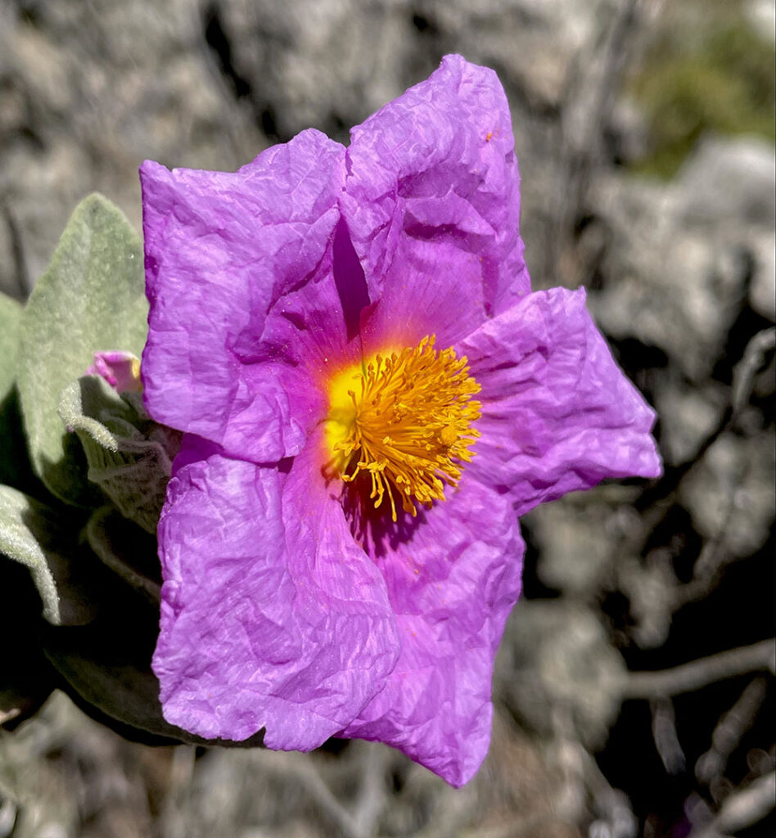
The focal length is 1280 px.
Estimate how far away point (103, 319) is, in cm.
10.7
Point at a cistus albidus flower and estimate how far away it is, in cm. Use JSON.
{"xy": [362, 423], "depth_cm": 10.6}
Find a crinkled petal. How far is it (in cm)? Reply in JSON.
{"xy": [234, 291], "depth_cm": 8.9}
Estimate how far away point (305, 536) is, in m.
0.098
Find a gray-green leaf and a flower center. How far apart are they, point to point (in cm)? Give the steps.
Gray-green leaf: at (78, 330), depth ≈ 10.5 cm
Flower center: at (403, 424), depth ≈ 10.5 cm
Difference across the image ≈ 2.8 cm
Depth difference = 10.5 - 10.5 = 0.0 cm
Total distance = √(difference across the image² + depth difference²) = √(2.8² + 0.0²) = 2.8 cm
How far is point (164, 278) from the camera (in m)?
0.086
